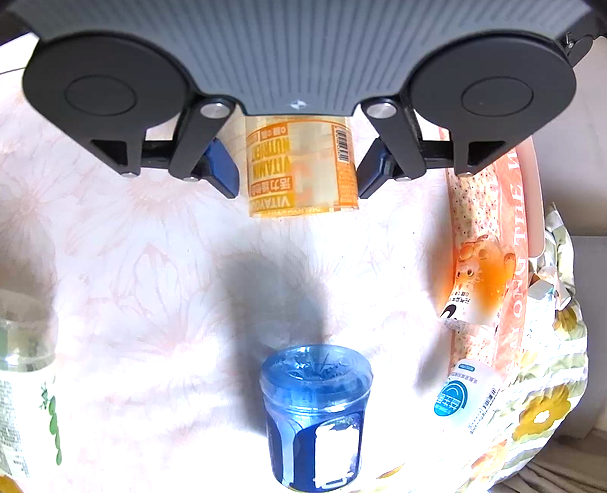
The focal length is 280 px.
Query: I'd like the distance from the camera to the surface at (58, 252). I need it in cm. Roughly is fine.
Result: 12 centimeters.
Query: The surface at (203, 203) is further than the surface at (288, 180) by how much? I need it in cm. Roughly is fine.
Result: 4 centimeters.
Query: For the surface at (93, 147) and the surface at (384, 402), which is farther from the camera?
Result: The surface at (384, 402).
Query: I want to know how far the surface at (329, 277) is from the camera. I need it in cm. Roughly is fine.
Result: 19 centimeters.
